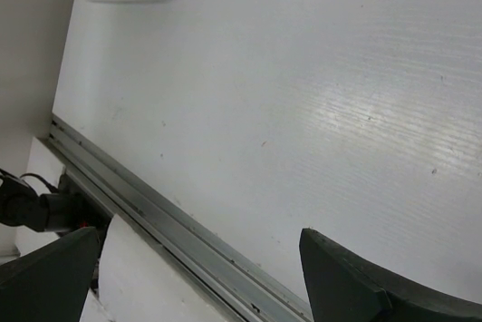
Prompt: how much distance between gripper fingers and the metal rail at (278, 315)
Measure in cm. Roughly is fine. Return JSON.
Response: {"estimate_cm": 21}

